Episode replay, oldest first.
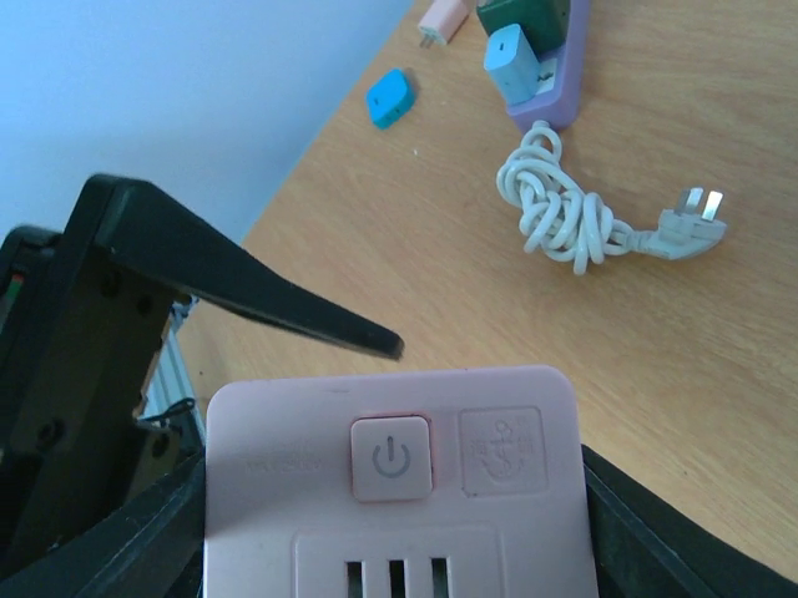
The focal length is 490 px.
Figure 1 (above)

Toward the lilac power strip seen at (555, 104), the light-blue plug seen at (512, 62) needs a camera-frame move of 0.039 metres to the right, 0.026 metres down and 0.019 metres forward.
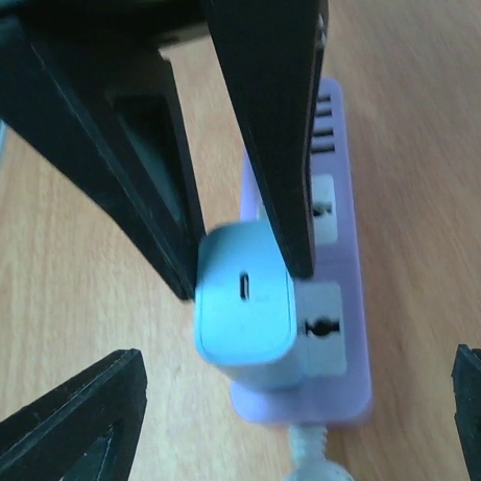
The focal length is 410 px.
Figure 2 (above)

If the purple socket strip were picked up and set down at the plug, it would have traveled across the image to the left.
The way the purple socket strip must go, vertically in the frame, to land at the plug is up.
